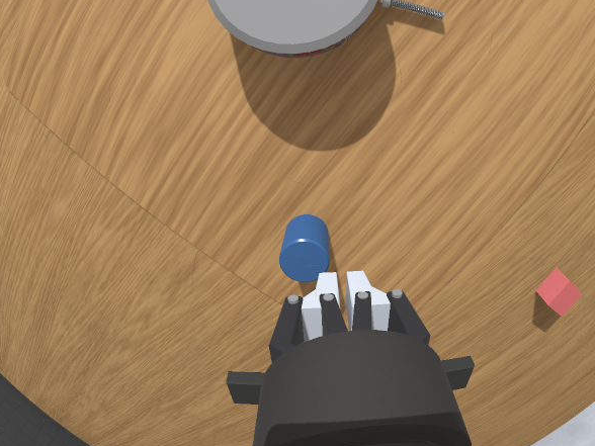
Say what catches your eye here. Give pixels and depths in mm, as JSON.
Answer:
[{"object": "cylinder", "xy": [305, 249], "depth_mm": 174}, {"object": "block", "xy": [559, 292], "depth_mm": 196}, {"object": "bolt", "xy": [410, 6], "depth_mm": 144}]

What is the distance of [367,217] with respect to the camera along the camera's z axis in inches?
7.96

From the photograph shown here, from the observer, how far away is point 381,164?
0.616 feet

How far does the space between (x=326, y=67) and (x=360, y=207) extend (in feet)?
0.281

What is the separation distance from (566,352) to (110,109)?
0.458 meters

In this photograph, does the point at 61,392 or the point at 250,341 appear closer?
the point at 250,341

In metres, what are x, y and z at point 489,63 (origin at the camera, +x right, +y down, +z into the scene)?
(0.112, -0.093, 0.157)

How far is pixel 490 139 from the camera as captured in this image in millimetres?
175

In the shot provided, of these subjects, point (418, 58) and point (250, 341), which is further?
point (250, 341)

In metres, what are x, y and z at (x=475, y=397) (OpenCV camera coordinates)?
(0.179, 0.183, 0.276)

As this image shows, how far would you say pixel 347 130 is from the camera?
0.181 m

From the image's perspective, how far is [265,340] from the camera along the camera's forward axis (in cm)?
25.2

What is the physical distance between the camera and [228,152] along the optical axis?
191mm

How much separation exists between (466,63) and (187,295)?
0.246 m

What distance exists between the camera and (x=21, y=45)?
0.165m

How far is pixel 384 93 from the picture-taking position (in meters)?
0.171

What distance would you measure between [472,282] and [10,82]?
389mm
